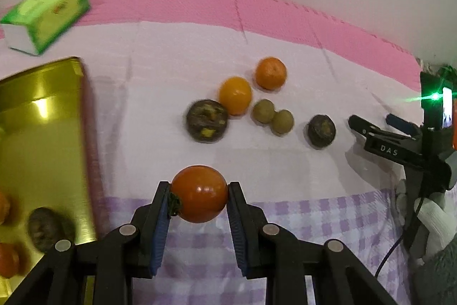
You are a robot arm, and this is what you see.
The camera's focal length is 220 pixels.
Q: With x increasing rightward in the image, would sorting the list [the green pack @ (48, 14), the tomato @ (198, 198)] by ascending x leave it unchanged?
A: yes
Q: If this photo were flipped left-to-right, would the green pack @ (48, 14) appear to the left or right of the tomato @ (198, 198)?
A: right
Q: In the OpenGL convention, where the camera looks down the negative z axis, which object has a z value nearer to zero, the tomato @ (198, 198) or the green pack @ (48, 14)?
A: the tomato
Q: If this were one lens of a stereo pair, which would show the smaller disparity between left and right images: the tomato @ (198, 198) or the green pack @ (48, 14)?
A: the green pack
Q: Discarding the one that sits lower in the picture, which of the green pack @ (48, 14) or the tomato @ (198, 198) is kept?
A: the green pack
